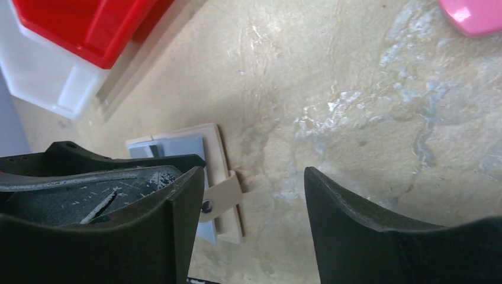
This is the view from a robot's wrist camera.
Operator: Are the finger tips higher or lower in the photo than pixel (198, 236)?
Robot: higher
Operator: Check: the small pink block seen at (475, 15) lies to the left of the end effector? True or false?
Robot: false
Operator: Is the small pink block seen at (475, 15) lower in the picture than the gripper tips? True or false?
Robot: false
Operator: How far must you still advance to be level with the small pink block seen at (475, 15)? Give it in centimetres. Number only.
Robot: 1.2
